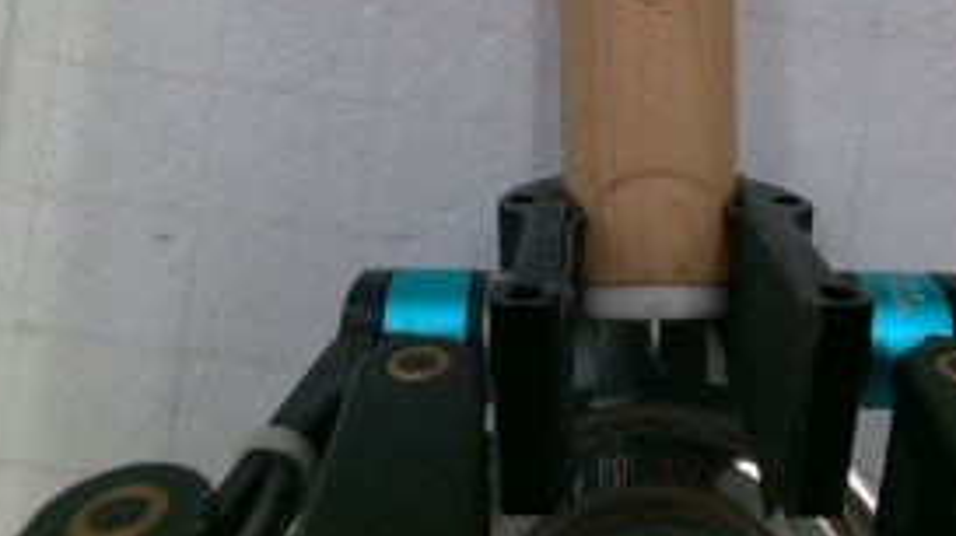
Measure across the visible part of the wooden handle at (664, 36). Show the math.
Real span: about 1.9 cm
Edge pixels: (562, 36), (733, 36)
Span in the image = 733 - 562 = 171 px
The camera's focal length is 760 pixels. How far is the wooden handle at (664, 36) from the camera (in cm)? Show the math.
Distance = focal length * real span / span in the image = 760 * 1.9 / 171 = 8.4 cm
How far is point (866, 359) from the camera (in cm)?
7.0
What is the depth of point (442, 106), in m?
0.111
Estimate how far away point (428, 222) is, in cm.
11.1
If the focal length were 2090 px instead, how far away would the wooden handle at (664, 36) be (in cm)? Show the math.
Distance = focal length * real span / span in the image = 2090 * 1.9 / 171 = 23.2 cm
